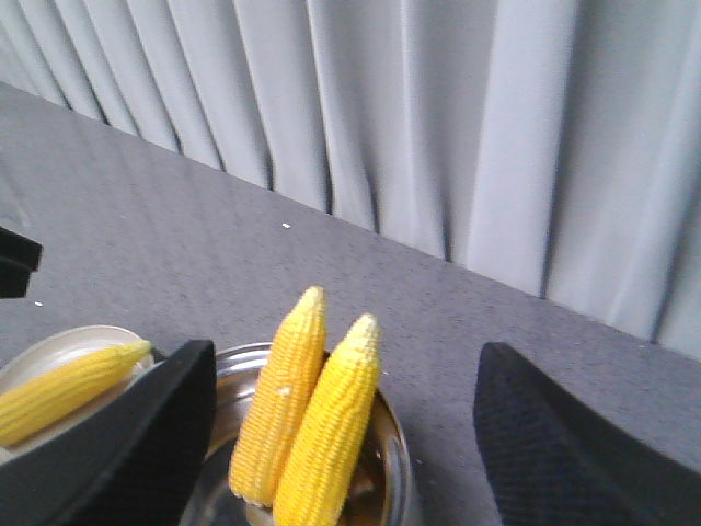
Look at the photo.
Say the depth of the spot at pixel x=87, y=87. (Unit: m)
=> 1.156 meters
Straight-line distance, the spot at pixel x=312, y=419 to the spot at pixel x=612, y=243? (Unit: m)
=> 0.382 meters
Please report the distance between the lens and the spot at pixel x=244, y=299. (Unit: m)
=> 0.724 meters
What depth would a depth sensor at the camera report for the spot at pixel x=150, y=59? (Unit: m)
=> 0.903 meters
